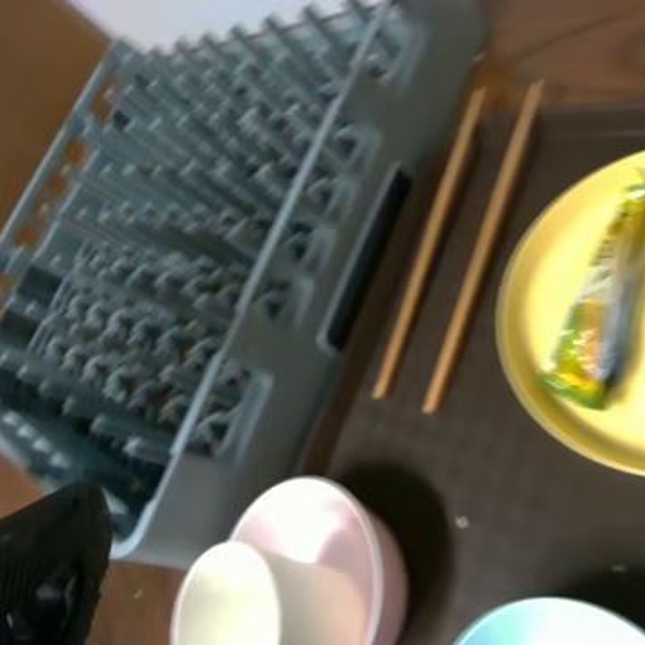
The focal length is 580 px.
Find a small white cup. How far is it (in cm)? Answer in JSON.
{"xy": [257, 599], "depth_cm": 28.6}
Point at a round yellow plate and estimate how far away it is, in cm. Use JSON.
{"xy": [608, 436], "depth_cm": 29.6}
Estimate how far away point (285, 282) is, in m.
0.381
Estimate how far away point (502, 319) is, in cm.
34.1
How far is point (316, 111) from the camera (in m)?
0.548
